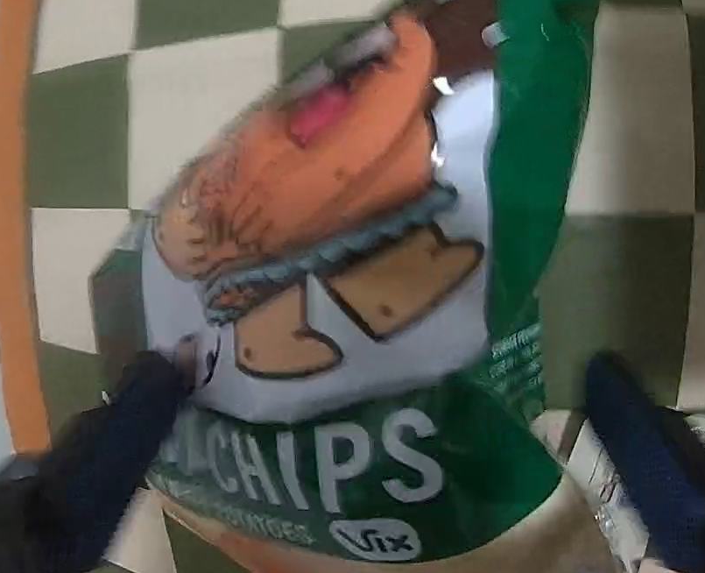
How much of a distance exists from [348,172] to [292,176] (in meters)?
0.013

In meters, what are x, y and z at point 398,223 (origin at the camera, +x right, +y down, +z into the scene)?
(0.007, -0.010, 0.084)

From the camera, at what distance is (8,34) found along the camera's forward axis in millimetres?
245

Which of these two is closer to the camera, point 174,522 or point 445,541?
point 445,541

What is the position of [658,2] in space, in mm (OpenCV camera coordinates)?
(109, -97, 147)

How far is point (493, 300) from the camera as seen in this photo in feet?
0.273

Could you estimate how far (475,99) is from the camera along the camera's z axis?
81 millimetres

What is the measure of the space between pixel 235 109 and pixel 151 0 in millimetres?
75

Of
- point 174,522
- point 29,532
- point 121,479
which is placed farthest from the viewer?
point 174,522

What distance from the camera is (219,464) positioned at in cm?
10.5

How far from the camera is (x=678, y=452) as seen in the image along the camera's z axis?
0.071 meters

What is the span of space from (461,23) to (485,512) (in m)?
0.084

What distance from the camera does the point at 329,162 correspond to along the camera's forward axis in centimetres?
9.1

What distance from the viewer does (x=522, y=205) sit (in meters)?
0.085

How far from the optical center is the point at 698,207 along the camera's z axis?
6.21 inches

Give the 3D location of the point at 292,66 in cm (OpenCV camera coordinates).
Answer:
(-2.4, -8.4, 19.4)

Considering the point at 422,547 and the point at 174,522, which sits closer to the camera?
the point at 422,547

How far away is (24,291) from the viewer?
265mm

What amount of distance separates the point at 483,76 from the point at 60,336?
26.1 cm

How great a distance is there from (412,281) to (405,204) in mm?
12

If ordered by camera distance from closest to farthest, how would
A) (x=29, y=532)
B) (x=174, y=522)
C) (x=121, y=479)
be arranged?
(x=29, y=532), (x=121, y=479), (x=174, y=522)

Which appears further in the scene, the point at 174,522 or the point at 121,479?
the point at 174,522
